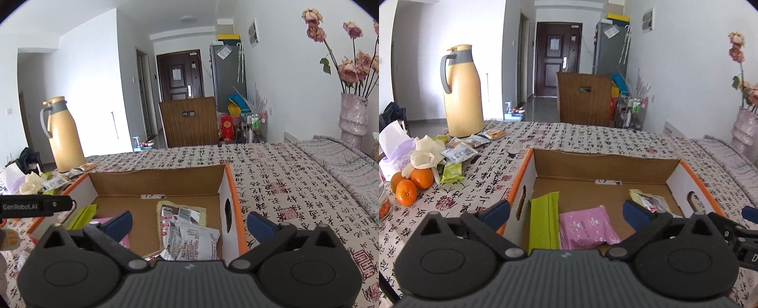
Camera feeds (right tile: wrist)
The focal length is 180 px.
So how far is the spot at 475,236 from the tabletop @ 592,135?
55 cm
Which of the tabletop @ 592,135 and the spot at 690,252 is the camera farther from?
the tabletop @ 592,135
How far back from the lens is the spot at 582,57?
407 cm
Need the closer of the spot at 585,42 and the spot at 478,143 to the camera.
the spot at 478,143
From the camera, how far is the spot at 471,251?
5 cm
In the actual world, the spot at 585,42 is how far from the spot at 478,143?
454 cm
